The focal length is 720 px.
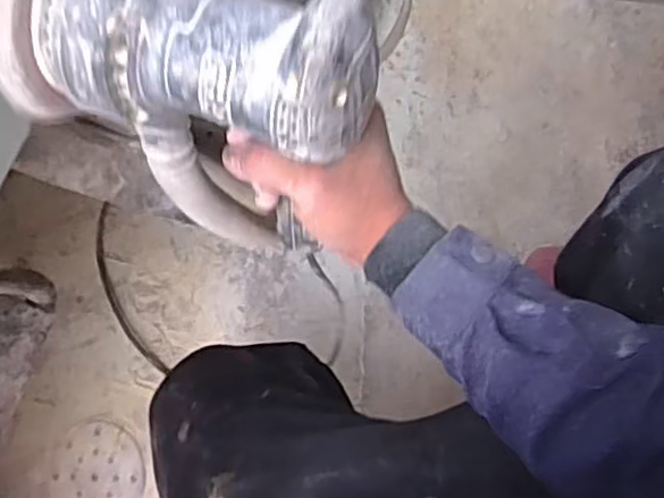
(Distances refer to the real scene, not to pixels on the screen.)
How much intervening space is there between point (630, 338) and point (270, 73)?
25.5cm

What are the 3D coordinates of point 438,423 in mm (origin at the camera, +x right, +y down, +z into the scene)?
(85, 135, 547)

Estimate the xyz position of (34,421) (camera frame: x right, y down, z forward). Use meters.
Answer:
(-0.401, 0.239, 1.076)

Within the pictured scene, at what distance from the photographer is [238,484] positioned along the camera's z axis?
62.3 centimetres

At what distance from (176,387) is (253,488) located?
14.4 cm

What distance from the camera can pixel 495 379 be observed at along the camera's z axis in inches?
16.25

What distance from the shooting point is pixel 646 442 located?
367 millimetres

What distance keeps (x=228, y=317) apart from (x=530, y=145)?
18.18 inches

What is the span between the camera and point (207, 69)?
0.385 meters

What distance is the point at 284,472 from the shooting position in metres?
0.600

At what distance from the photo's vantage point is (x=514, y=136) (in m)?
0.918

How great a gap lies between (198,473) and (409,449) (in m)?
0.203

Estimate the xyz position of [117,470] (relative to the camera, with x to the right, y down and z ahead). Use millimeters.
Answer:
(-275, 294, 1015)

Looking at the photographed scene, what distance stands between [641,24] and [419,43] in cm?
30.2

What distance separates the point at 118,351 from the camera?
1.045 meters

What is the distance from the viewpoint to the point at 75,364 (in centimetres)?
106.5

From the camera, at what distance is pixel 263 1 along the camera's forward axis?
0.385 meters

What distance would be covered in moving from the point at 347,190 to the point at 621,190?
0.605 feet
